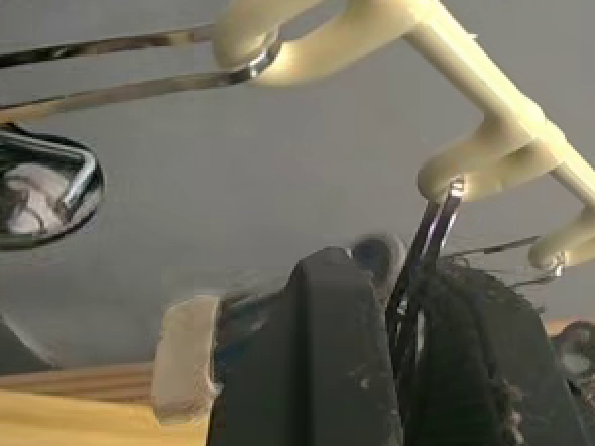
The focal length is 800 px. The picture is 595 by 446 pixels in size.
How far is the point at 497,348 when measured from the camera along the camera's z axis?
74mm

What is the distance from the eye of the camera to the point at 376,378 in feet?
0.230

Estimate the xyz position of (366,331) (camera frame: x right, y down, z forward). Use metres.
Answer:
(0.006, 0.010, 0.076)

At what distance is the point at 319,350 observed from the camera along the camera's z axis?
73 mm

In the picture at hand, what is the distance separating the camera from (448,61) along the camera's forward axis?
0.111 m

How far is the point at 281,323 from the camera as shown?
78mm

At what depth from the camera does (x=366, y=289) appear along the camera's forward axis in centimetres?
8.3

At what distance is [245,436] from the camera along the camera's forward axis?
0.223 feet

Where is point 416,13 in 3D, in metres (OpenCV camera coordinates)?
(0.015, -0.026, 0.100)

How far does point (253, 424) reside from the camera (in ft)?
0.225

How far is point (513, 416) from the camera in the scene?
6.6 cm
